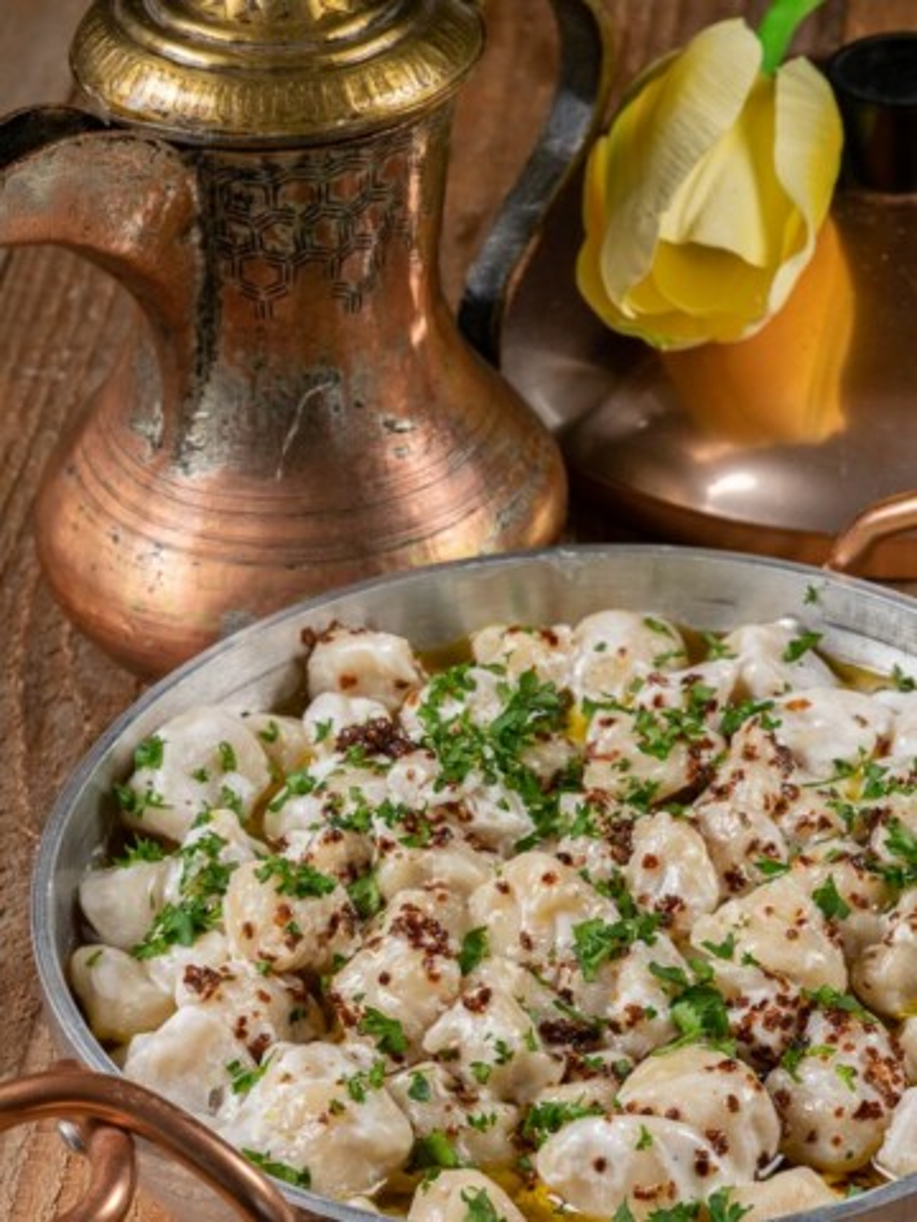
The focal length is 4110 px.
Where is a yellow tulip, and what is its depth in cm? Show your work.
Position in the image: (709, 192)
Endpoints: (645, 339), (760, 44)
Apparent size = sqrt((760 - 645)^2 + (339 - 44)^2) = 317 px
Actual size: about 6.2 cm
Depth = focal length * actual size / apparent size = 4110 * 6.2 / 317 = 80.4 cm
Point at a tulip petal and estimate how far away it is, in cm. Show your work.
Position in the image: (671, 143)
Endpoints: (602, 276), (737, 19)
Apparent size = sqrt((737 - 602)^2 + (276 - 19)^2) = 290 px
Actual size: about 5.6 cm
Depth = focal length * actual size / apparent size = 4110 * 5.6 / 290 = 79.4 cm
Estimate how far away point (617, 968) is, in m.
0.67
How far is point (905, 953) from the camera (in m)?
0.67
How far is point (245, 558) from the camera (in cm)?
76.0
